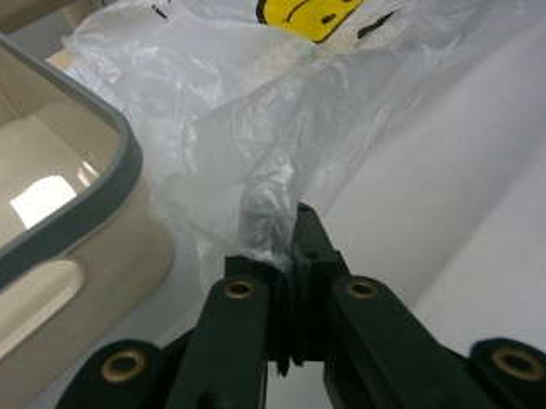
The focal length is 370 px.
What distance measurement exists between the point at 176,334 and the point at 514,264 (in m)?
0.175

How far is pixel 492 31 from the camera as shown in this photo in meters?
0.315

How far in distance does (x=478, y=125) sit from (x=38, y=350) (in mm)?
282

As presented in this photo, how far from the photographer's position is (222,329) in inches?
2.38

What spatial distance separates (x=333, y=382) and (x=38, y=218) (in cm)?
24.2

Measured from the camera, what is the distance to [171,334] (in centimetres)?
18.9

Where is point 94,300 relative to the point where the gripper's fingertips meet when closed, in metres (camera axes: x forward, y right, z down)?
(0.053, -0.085, 0.037)

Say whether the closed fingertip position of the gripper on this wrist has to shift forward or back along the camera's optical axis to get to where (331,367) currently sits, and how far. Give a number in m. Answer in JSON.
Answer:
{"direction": "back", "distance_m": 0.036}

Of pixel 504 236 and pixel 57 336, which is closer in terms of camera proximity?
pixel 57 336

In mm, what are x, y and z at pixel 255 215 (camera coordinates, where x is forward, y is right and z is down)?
(104, -5, 3)

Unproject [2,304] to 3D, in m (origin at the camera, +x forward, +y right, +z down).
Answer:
(0.205, -0.159, 0.059)

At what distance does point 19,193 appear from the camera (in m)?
0.260

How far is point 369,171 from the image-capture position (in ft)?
0.784

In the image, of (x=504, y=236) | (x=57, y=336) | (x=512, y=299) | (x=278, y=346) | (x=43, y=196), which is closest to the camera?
(x=278, y=346)

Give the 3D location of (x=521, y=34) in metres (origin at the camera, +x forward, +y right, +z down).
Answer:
(0.307, 0.197, -0.135)

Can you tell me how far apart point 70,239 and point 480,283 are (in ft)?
0.619

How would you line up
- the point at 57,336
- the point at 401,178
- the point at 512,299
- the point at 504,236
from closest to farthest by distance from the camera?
1. the point at 57,336
2. the point at 512,299
3. the point at 504,236
4. the point at 401,178

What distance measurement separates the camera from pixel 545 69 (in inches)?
11.00

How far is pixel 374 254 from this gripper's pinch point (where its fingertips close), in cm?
10.7

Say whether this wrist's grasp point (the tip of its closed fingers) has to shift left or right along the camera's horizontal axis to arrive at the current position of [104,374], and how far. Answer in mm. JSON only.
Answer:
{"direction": "left", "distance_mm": 26}

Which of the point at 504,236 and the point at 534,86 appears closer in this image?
the point at 504,236

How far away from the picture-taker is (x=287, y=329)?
3.29 inches

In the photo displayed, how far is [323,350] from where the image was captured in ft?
0.269

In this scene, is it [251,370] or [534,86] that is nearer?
[251,370]

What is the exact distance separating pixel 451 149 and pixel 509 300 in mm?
101

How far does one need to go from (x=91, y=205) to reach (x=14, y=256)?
0.101 ft

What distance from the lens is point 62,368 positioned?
0.177m
